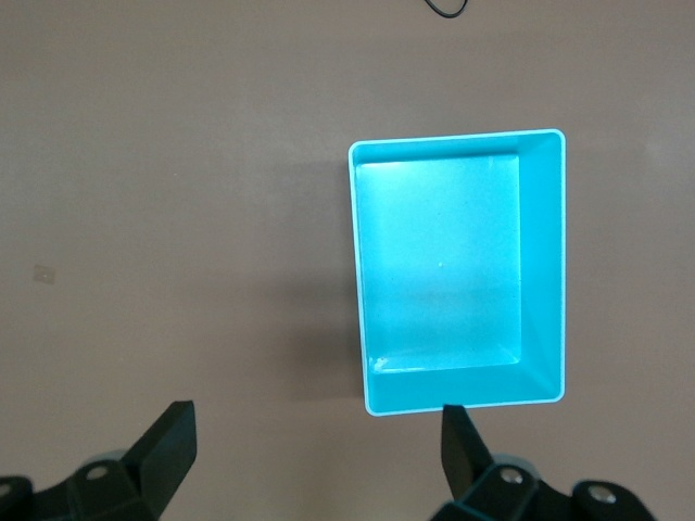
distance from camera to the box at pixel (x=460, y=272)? 58.1 cm.
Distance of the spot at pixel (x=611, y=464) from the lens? 62.3 cm.
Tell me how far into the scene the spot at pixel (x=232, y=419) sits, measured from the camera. 60.4 cm.
